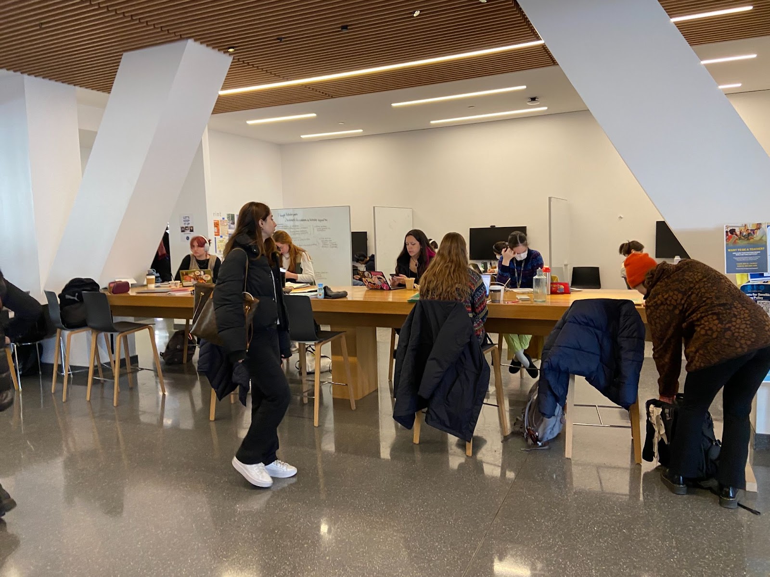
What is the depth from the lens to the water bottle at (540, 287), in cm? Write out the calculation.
Edges: (541, 268), (540, 302)
Physical span across the view ~ 23.6 cm
Apparent span = sqrt((541 - 540)**2 + (302 - 268)**2) = 34 px
Focal length ~ 590 px
Distance = focal length * physical span / apparent span = 590 * 23.6 / 34 = 409.5 cm
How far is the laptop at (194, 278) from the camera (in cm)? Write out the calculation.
Edges: (179, 280), (212, 277)
Physical span across the view ~ 32.1 cm
Apparent span = sqrt((212 - 179)**2 + (280 - 277)**2) = 33 px
Distance = focal length * physical span / apparent span = 590 * 32.1 / 33 = 573.9 cm
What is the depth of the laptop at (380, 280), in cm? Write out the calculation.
Edges: (362, 280), (405, 280)
Physical span across the view ~ 36.6 cm
Apparent span = 405 - 362 = 43 px
Distance = focal length * physical span / apparent span = 590 * 36.6 / 43 = 502.2 cm
